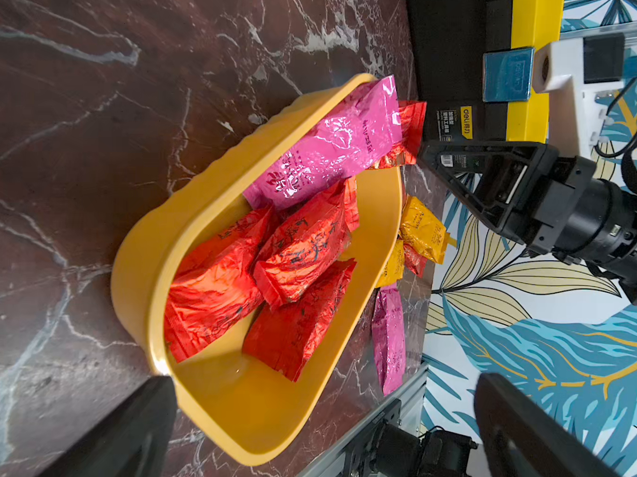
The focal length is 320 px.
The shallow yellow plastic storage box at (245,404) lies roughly 150 mm from the fingertips.
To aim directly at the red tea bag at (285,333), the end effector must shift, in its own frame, down.
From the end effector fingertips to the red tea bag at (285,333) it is 148 mm.
